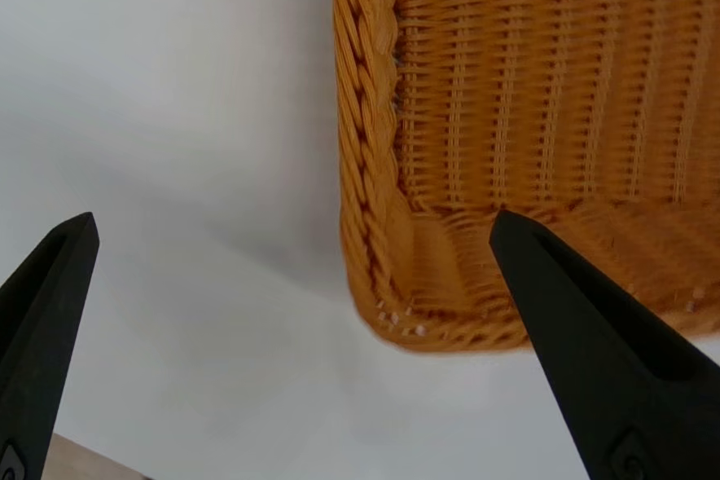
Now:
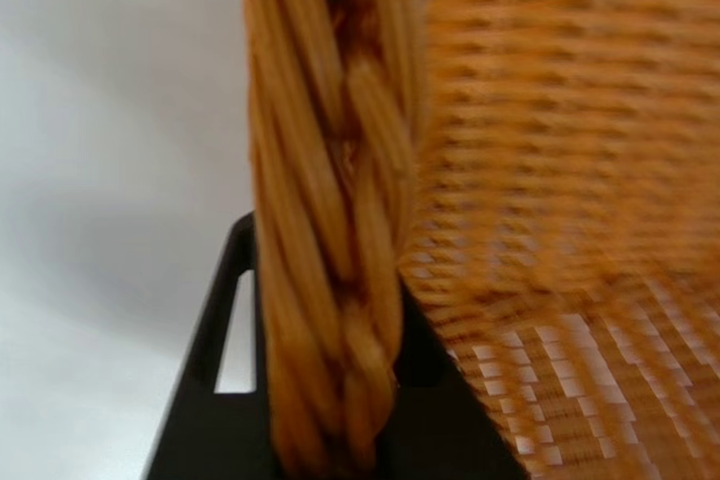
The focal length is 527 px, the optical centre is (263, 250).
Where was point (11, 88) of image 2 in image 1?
[246, 119]
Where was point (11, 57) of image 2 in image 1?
[248, 103]
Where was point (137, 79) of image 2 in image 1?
[310, 113]
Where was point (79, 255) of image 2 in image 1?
[268, 220]
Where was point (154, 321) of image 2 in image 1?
[309, 270]
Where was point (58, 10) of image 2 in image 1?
[274, 79]
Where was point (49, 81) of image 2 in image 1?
[265, 115]
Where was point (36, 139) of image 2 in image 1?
[254, 147]
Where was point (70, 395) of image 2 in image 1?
[250, 329]
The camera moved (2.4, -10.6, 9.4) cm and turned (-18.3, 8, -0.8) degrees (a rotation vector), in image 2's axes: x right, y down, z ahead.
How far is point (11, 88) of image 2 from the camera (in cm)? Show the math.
Match in image 1: (246, 119)
Lens distortion: small
Corrected for the turn = (246, 119) rotated by (18.3, -8, 0.8) degrees = (166, -88)
Parallax in y = -88 - 88 = -176 px
Pixels from centre = -88 - 250 = -338 px
Depth = (focal length × move down - pixels from centre × move ahead) / parallax = (527 × (-10.6) - (-338) × 9.4) / (-176) = (-5586.2 - (-3177.2)) / (-176) = -2409 / (-176) = 13.7 cm
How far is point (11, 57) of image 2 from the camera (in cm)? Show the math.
Match in image 1: (248, 103)
Lens distortion: small
Corrected for the turn = (248, 103) rotated by (18.3, -8, 0.8) degrees = (168, -109)
Parallax in y = -109 - 57 = -166 px
Pixels from centre = -109 - 250 = -359 px
Depth = (focal length × move down - pixels from centre × move ahead) / parallax = (527 × (-10.6) - (-359) × 9.4) / (-166) = (-5586.2 - (-3374.6)) / (-166) = -2211.6 / (-166) = 13.3 cm
